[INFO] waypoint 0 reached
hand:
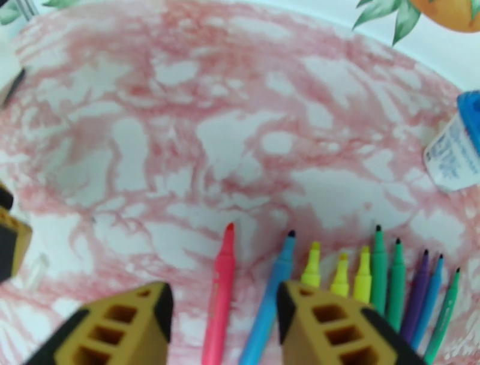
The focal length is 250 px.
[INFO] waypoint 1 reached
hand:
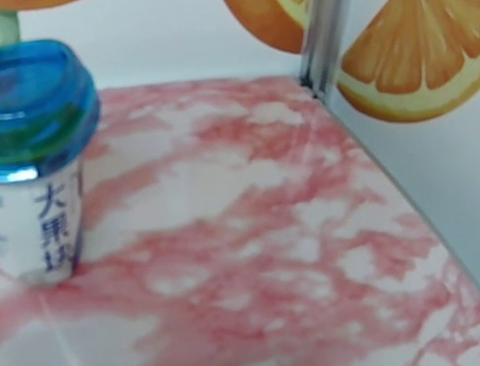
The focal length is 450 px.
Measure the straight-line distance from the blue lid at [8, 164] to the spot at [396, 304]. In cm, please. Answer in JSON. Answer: {"answer_cm": 22.2}
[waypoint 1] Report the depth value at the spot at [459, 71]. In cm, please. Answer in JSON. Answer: {"answer_cm": 33.2}
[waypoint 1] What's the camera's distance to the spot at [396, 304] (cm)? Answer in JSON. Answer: {"answer_cm": 24.8}
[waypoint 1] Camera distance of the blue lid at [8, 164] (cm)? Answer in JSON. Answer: {"answer_cm": 15.4}
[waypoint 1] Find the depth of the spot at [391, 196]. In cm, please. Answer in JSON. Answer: {"answer_cm": 33.5}
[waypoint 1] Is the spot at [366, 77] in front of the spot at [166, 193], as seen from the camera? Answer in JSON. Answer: {"answer": false}
